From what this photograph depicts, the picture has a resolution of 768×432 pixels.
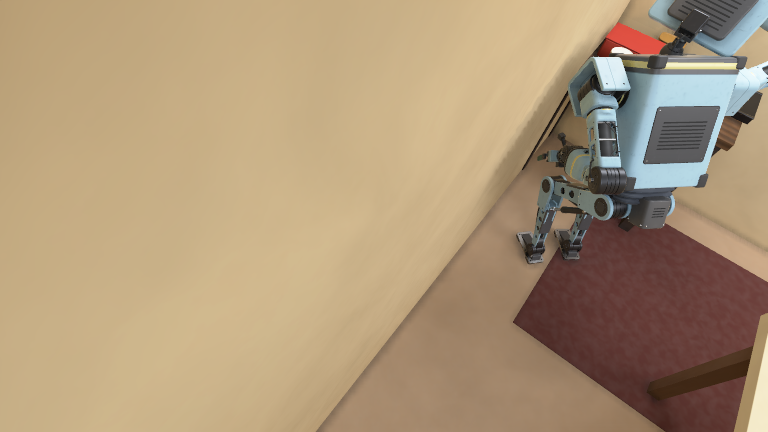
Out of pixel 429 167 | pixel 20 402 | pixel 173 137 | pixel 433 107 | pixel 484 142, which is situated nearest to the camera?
pixel 173 137

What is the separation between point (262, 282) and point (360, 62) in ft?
0.885

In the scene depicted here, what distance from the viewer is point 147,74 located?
8.79 inches

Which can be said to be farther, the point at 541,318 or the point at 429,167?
the point at 541,318

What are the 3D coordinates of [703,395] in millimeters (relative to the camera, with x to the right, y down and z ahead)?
(1509, 848, 1978)

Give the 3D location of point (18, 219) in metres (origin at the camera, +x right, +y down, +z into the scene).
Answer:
(-0.184, 0.002, 0.211)

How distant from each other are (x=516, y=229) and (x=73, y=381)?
2.317 m

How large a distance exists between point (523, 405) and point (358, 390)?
2.441ft

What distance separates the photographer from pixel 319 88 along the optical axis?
359 mm

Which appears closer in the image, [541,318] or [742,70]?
[742,70]

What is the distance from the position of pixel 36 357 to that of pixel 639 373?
235.4 cm

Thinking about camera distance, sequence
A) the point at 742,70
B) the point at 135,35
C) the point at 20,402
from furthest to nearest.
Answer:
the point at 742,70 → the point at 20,402 → the point at 135,35

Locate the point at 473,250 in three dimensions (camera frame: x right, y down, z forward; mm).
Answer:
(492, 190, 2302)

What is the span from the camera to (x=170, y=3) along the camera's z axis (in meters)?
0.211

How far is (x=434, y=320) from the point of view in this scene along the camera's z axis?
2058 millimetres

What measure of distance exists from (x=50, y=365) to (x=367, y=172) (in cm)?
37.7

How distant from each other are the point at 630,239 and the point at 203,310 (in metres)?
2.590

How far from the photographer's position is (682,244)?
96.74 inches

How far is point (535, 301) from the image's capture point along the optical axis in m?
2.160

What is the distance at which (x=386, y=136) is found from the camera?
541mm

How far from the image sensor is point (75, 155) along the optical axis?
21.6cm

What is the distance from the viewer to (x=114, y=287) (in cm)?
29.5

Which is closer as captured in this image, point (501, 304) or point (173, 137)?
point (173, 137)
